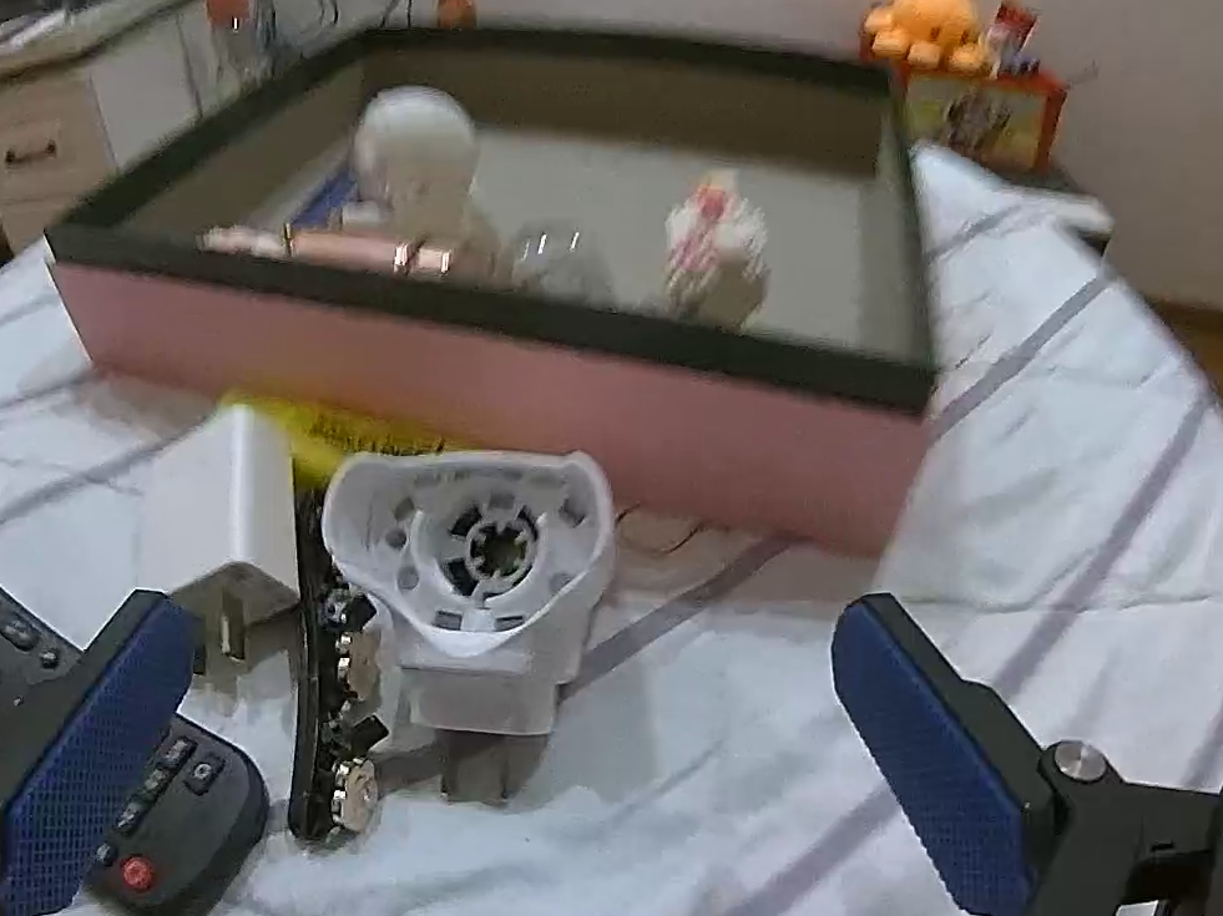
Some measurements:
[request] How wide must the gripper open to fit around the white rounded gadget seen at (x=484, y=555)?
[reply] 1.8 inches.
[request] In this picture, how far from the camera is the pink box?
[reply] 6.4 inches.
